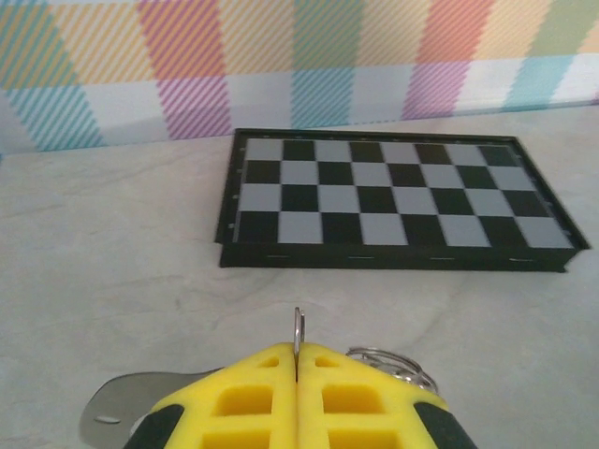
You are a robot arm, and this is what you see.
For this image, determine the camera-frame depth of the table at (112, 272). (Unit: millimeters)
361 mm

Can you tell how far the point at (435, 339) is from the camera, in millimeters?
324 mm

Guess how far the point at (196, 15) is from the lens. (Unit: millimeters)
415 mm

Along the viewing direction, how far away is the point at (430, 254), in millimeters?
351 mm

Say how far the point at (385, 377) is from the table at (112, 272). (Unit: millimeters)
350 mm

